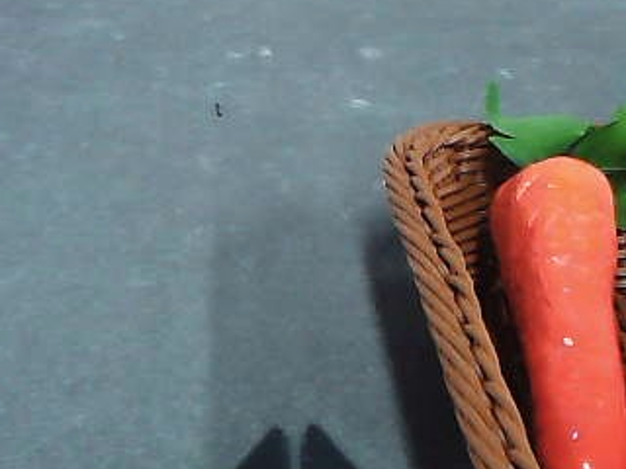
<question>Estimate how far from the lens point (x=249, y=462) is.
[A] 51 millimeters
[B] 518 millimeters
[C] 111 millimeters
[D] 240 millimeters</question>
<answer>C</answer>
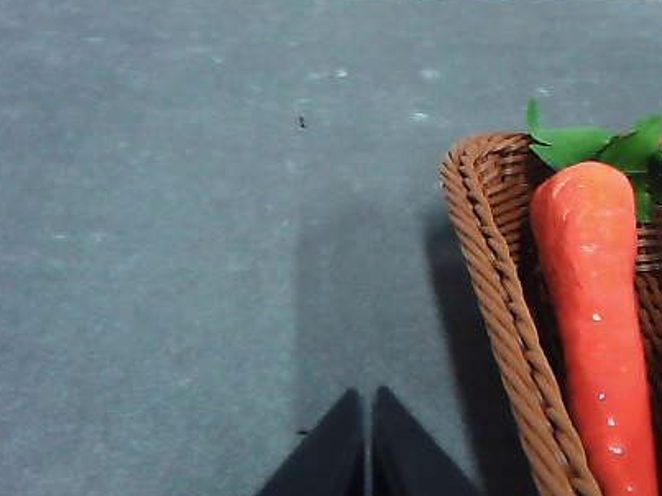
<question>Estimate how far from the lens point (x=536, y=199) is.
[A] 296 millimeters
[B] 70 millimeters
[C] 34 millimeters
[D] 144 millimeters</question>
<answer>A</answer>
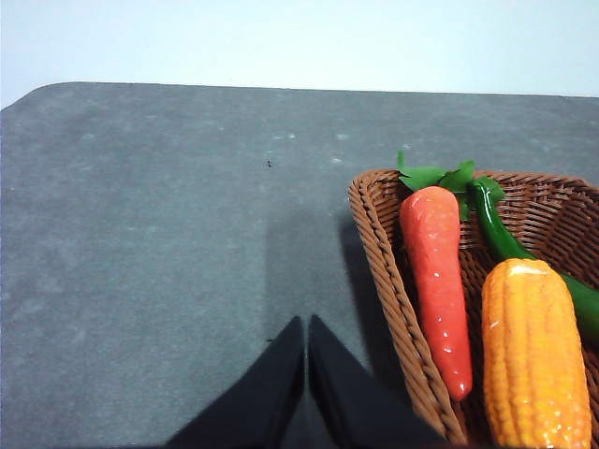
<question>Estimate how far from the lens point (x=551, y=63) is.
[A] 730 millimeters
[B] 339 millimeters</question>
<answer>A</answer>
